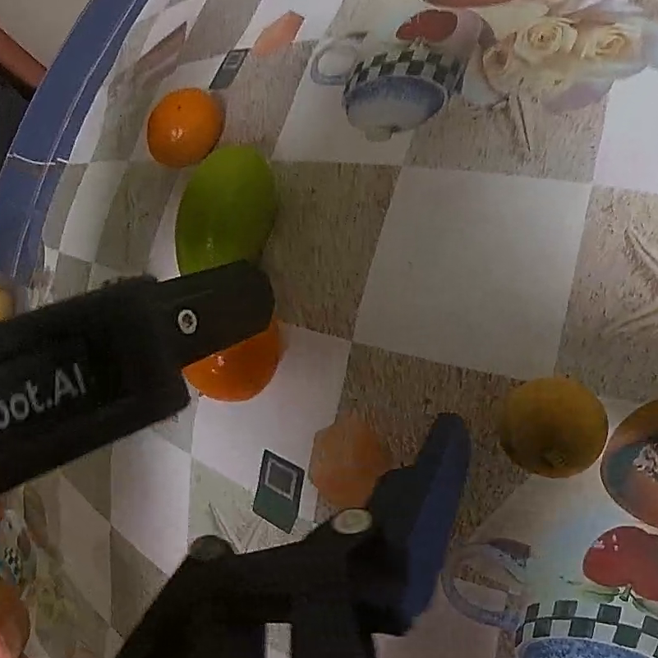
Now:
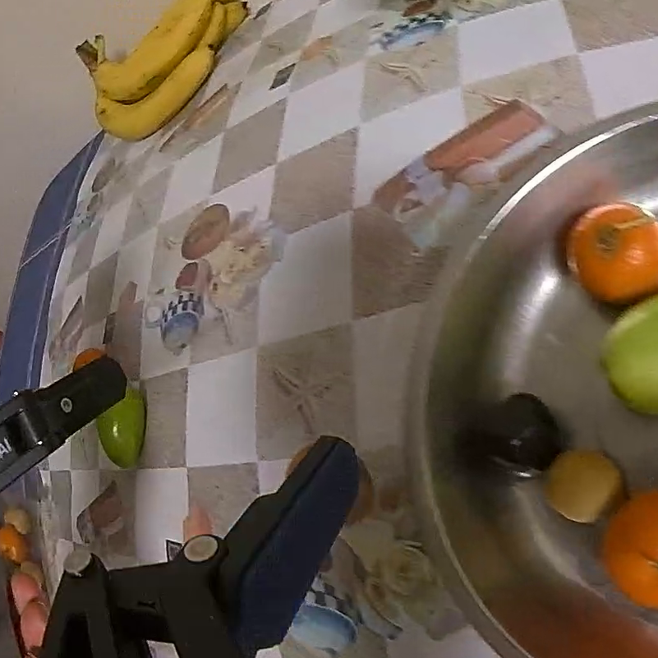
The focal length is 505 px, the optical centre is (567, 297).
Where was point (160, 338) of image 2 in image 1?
[341, 103]
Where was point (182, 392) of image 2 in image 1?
[376, 205]
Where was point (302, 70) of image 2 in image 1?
out of view
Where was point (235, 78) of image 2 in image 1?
out of view
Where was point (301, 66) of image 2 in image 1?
out of view
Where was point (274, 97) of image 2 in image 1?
out of view
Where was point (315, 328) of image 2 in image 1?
out of view
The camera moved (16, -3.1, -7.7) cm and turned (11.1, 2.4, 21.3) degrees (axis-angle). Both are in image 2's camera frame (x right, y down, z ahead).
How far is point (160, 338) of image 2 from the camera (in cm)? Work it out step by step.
Match in image 1: (341, 103)
Lens distortion: too large to triangulate
Depth ≈ 25.5 cm
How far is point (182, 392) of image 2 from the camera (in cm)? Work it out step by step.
Match in image 1: (376, 205)
Lens distortion: too large to triangulate
Depth ≈ 23.6 cm
